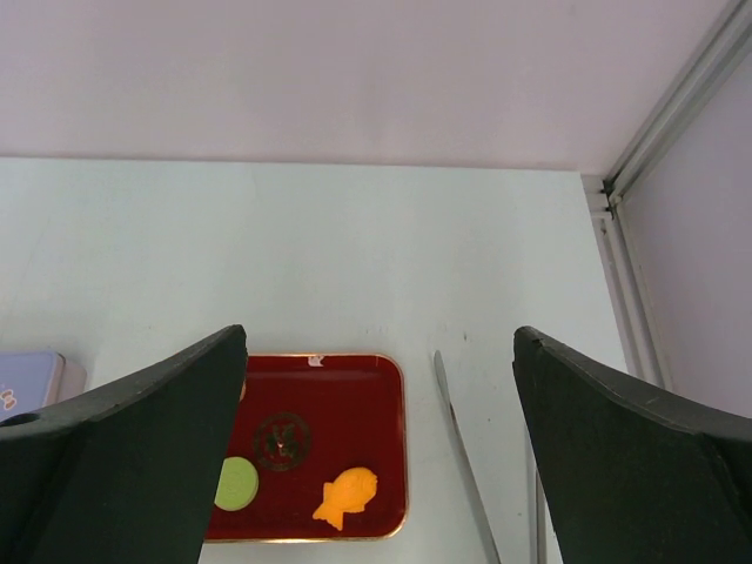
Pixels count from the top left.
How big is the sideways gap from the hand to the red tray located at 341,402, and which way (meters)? 0.039 m to the left
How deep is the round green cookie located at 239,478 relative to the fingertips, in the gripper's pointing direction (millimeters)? 45 mm
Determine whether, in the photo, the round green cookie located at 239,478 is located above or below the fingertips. Below
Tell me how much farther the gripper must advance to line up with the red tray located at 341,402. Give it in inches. 4.7 in
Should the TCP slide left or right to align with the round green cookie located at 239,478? Left
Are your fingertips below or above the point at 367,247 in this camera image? Below
